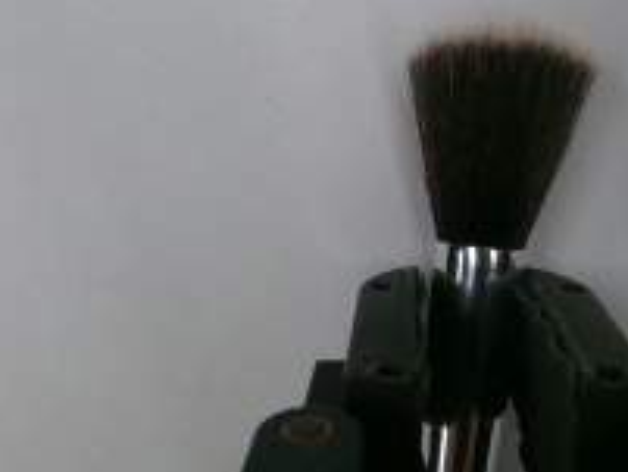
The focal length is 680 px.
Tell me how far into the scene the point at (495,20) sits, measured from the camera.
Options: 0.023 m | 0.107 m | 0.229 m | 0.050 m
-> 0.107 m
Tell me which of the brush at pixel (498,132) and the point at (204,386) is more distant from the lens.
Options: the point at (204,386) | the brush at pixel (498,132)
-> the point at (204,386)
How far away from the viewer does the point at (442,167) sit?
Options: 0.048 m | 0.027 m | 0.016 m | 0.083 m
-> 0.083 m
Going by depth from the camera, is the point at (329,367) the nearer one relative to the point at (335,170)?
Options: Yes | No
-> Yes
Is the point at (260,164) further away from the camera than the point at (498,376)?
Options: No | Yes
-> Yes
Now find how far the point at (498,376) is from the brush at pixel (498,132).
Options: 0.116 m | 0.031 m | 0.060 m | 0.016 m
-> 0.031 m
